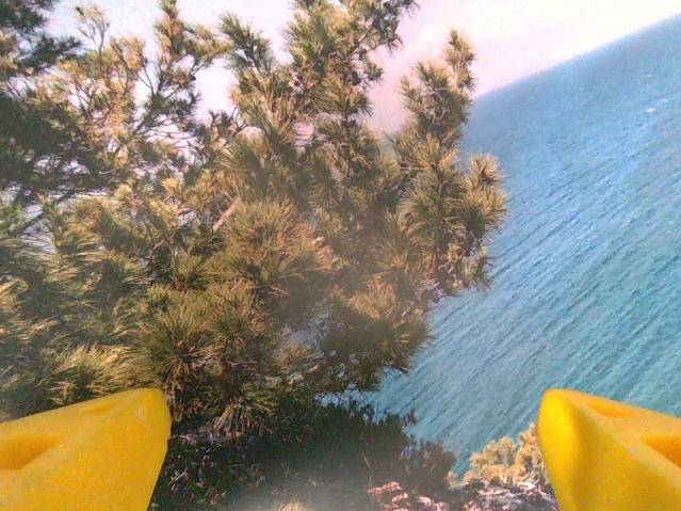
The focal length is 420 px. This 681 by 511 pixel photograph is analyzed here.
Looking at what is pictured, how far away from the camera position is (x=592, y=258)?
13.1 cm

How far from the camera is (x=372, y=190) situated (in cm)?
10.9

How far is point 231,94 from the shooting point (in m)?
0.10

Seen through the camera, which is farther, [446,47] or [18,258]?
[446,47]

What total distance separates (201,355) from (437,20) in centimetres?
10.9

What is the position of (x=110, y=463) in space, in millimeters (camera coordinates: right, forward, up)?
(-41, 74, -37)

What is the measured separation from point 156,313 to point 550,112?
0.12 metres

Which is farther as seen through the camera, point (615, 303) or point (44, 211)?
point (615, 303)

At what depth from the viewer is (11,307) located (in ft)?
0.28

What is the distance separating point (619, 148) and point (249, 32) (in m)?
0.12

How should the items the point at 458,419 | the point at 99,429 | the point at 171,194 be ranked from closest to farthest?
the point at 99,429
the point at 171,194
the point at 458,419

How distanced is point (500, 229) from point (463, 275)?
0.061ft

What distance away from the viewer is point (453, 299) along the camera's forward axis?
0.12 metres

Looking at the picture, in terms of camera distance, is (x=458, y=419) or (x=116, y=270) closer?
(x=116, y=270)

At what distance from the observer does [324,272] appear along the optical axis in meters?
0.10

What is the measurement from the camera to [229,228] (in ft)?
0.32

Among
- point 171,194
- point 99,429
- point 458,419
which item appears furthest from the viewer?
point 458,419

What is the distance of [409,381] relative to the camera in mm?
110

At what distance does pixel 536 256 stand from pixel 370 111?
6.5 centimetres

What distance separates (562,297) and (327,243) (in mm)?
76

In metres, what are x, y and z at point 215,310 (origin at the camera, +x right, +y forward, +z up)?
(-0.029, 0.096, -0.013)

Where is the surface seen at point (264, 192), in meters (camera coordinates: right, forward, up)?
(-0.018, 0.101, 0.015)

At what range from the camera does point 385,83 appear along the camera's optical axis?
111 mm
